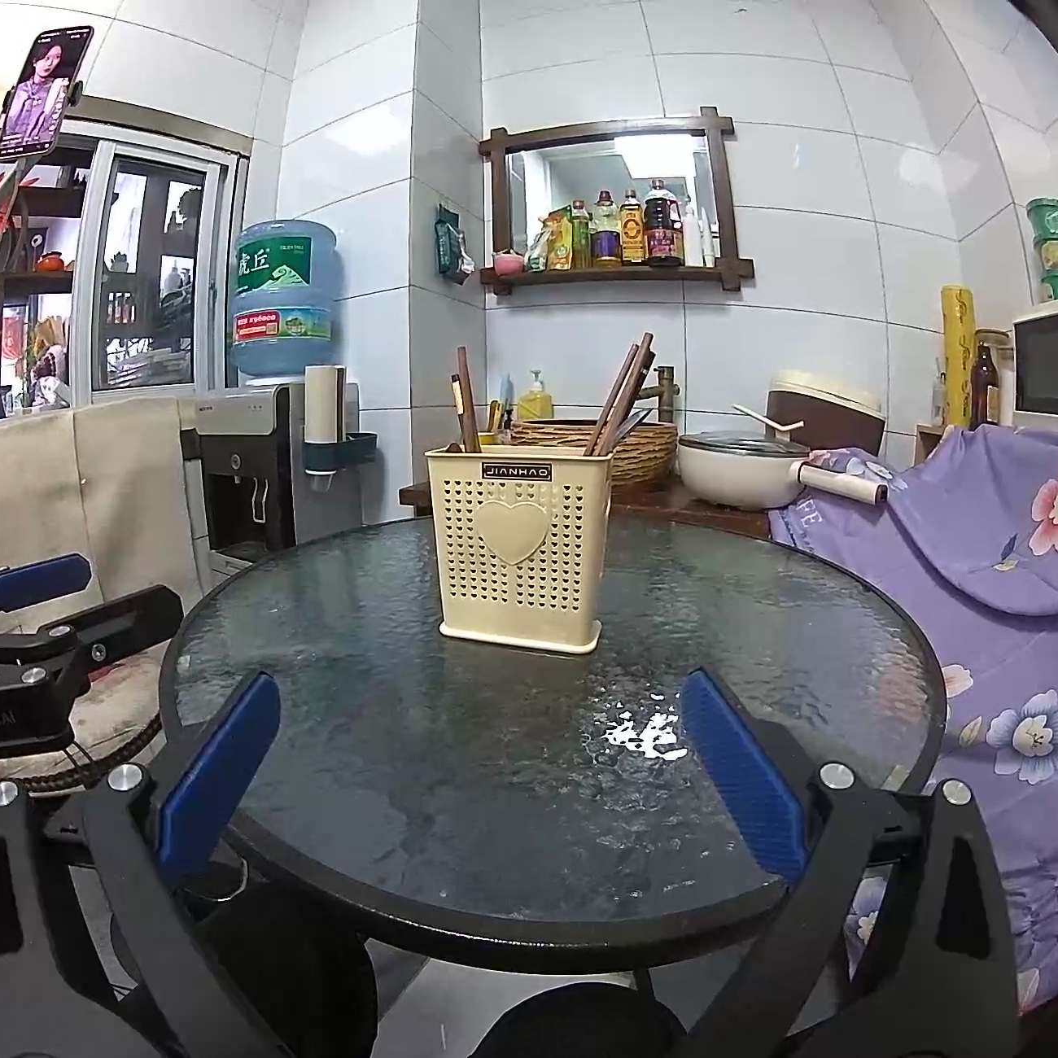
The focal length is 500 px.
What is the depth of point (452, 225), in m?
1.170
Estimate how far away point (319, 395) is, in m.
1.002
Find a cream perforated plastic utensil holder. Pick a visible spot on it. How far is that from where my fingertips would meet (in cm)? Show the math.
Where the fingertips would meet: pixel (482, 663), depth ≈ 12.9 cm
Cream perforated plastic utensil holder: pixel (521, 519), depth ≈ 37.5 cm
Ahead = object depth - fingertip depth = 37.5 - 12.9 = 24.6 cm
Right of the fingertips ≈ 3.1 cm
Down from the fingertips ≈ -4.1 cm
Distance = √(ahead² + right² + down²) = √(24.6² + 3.1² + (-4.1)²) = 25.1 cm
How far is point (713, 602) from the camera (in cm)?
47.7
